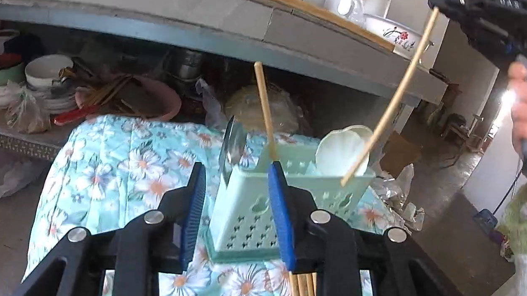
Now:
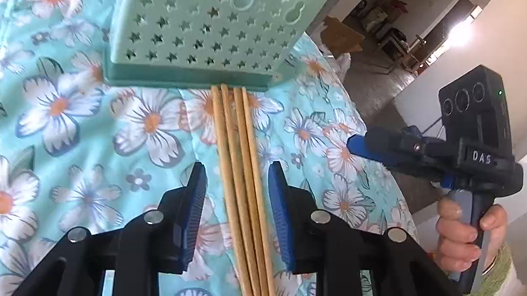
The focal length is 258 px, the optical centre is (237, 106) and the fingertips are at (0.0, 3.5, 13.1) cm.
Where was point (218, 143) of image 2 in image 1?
out of view
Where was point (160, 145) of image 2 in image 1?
out of view
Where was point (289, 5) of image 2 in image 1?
[341, 198]
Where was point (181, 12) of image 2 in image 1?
[264, 221]
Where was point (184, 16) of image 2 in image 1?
[266, 222]
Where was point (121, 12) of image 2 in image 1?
[223, 225]
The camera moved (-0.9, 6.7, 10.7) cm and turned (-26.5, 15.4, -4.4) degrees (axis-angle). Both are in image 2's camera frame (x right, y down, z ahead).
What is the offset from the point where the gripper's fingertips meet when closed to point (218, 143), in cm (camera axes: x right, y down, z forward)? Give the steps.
In image 1: out of view, so can't triangulate
Estimated depth ≈ 22.2 cm
Right of the camera = (x - centre x) × depth / focal length = (218 - 237) × 22.2 / 258 = -1.6 cm
Down from the camera = (y - centre y) × depth / focal length = (143 - 106) × 22.2 / 258 = 3.2 cm
From the fingertips = (right, down, depth) - fingertips = (-1.6, 3.2, 22.2) - (0.0, 3.5, 13.1) = (-1.6, -0.3, 9.1) cm
Would closing now pinch that exact spot? no
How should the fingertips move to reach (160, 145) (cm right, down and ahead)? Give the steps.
In image 1: out of view, so can't triangulate
Estimated depth ≈ 19.5 cm
Right of the camera ≈ -6.1 cm
Down from the camera ≈ 3.1 cm
From the fingertips = (right, down, depth) - fingertips = (-6.1, 3.1, 19.5) - (0.0, 3.5, 13.1) = (-6.1, -0.4, 6.4) cm
Would closing now pinch that exact spot? no
